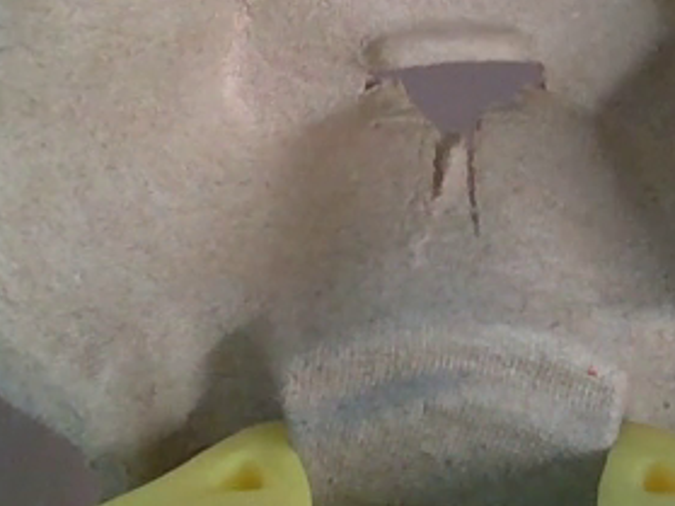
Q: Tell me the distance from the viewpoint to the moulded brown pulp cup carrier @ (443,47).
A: 0.102 meters.
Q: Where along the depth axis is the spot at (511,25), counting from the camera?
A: 0.099 meters.
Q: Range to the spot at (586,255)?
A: 0.089 meters.
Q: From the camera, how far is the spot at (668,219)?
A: 0.091 meters.
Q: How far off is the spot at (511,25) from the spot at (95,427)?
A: 0.058 meters.
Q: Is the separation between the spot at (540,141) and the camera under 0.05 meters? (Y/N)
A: N.
